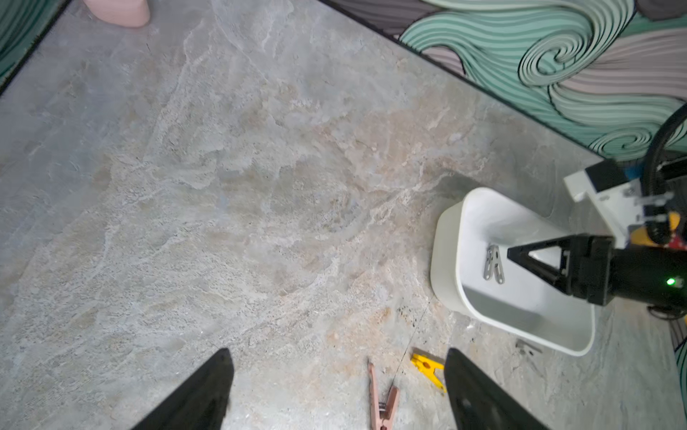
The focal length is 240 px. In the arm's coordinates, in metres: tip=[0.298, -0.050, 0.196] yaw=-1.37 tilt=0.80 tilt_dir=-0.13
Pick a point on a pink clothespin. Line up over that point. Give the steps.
Pink clothespin: pixel (383, 411)
Where the gripper would land: (284, 315)
Gap right in the image ≈ 0.118 m
Gap up in the image ≈ -0.101 m
Image right, in the arm's axes = (cos(yaw), sin(yaw)) = (cos(-1.37), sin(-1.37)) = (0.199, -0.980)
Image up, in the arm's axes = (-sin(yaw), cos(yaw)) = (0.980, 0.199)
Move = gap right * image right + gap up * image up = 0.118 * (0.199, -0.980) + (-0.101) * (0.980, 0.199) = (-0.075, -0.136) m
New position = tip + move = (0.298, -0.050) + (-0.075, -0.136) = (0.223, -0.186) m
Distance to move = sqrt((-0.075)^2 + (-0.136)^2) = 0.155 m
Already lined up (within 0.02 m)? 0.155 >= 0.02, so no
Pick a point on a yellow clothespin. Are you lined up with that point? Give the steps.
Yellow clothespin: pixel (425, 364)
Where the gripper would land: (284, 315)
Gap right in the image ≈ 0.181 m
Gap up in the image ≈ -0.059 m
Image right, in the arm's axes = (cos(yaw), sin(yaw)) = (cos(-1.37), sin(-1.37)) = (0.199, -0.980)
Image up, in the arm's axes = (-sin(yaw), cos(yaw)) = (0.980, 0.199)
Move = gap right * image right + gap up * image up = 0.181 * (0.199, -0.980) + (-0.059) * (0.980, 0.199) = (-0.022, -0.189) m
New position = tip + move = (0.298, -0.050) + (-0.022, -0.189) = (0.276, -0.239) m
Distance to move = sqrt((-0.022)^2 + (-0.189)^2) = 0.190 m
Lined up (within 0.02 m)? 0.190 >= 0.02, so no
